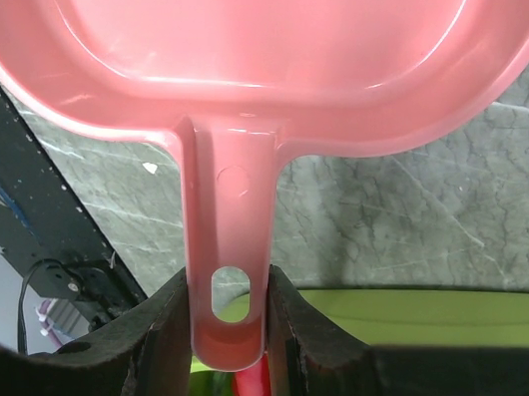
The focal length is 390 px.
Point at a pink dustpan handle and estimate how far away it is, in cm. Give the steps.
Pixel: (227, 159)
Endpoints: (185, 248), (271, 241)
Apparent span = √((271 - 185)² + (248 - 241)²) = 86 px
Physical span ≈ 2.6 cm
Distance = focal length × physical span / apparent span = 390 × 2.6 / 86 = 11.8 cm
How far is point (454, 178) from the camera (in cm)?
20.6
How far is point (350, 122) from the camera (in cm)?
11.0
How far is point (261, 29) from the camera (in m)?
0.112
